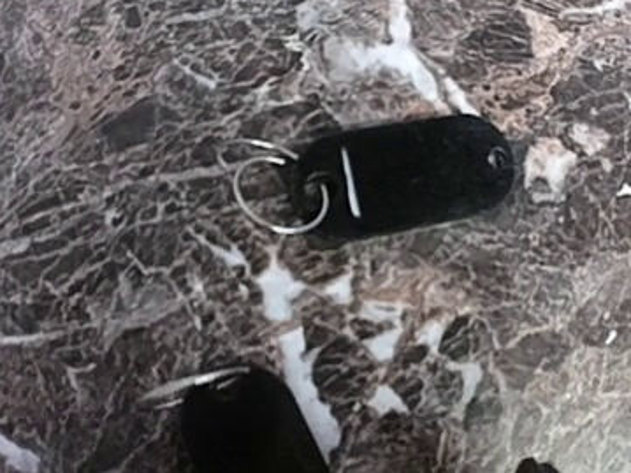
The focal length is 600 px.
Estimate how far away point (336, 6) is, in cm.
13.5
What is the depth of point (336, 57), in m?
0.130
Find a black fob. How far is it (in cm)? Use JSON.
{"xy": [403, 171], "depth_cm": 12.1}
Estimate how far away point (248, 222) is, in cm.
11.5
